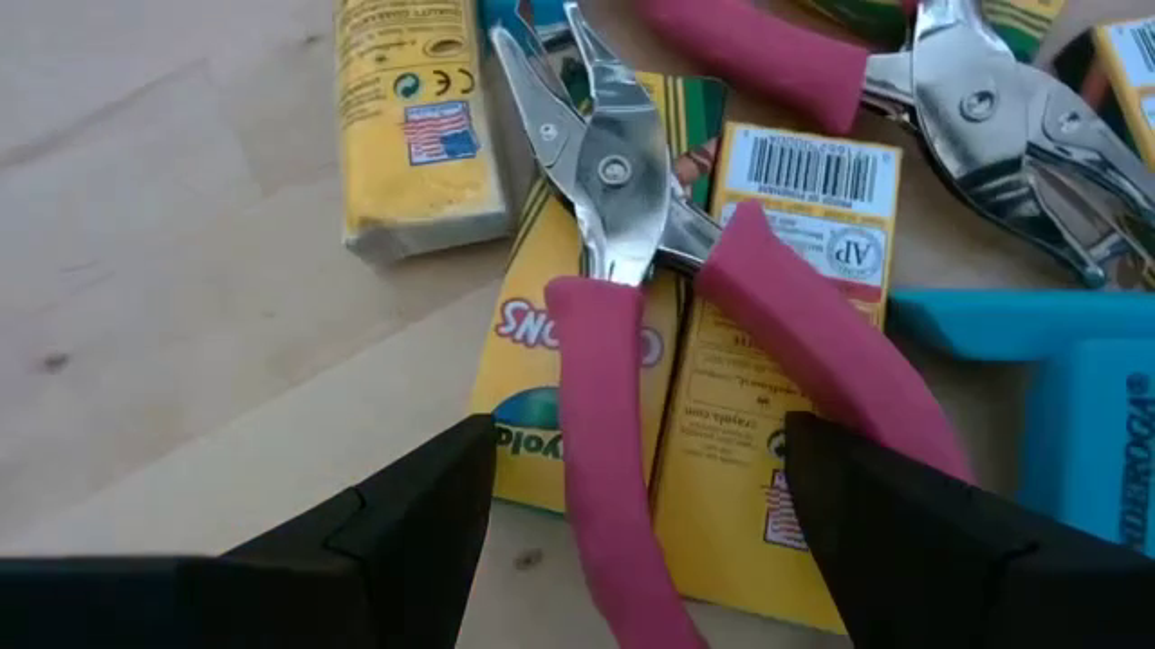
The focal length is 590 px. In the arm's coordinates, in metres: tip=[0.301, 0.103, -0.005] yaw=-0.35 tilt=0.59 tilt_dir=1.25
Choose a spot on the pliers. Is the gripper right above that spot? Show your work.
Pliers: pixel (614, 343)
Where the gripper would land: (636, 432)
Offset right in the image ≈ -0.004 m
Offset up in the image ≈ 0.013 m
Image right, in the arm's axes = (cos(yaw), sin(yaw)) = (cos(-0.35), sin(-0.35)) = (0.939, -0.343)
Image up, in the arm's axes = (-sin(yaw), cos(yaw)) = (0.343, 0.939)
Move = offset right × image right + offset up × image up = -0.004 × (0.939, -0.343) + 0.013 × (0.343, 0.939) = (0.001, 0.014) m
Goal = tip + move = (0.301, 0.103) + (0.001, 0.014) = (0.302, 0.117) m
Length of the move = √(0.001² + 0.014²) = 0.014 m
Lined up (within 0.02 m)? 0.014 < 0.02, so yes
